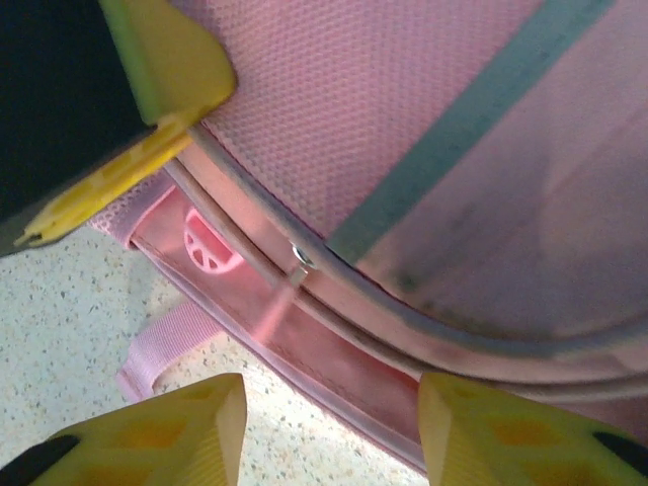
> Tell me if the surface at [182, 73] is farther away than the surface at [463, 433].
yes
> What depth does the camera see the surface at [341, 166] at? I need it in cm. Roughly is fine.
9 centimetres
> Camera distance of the surface at [389, 123]? I need it in cm. Roughly is fine.
9 centimetres
> Range to the surface at [460, 385]? I need it in cm. Roughly is fine.
8 centimetres
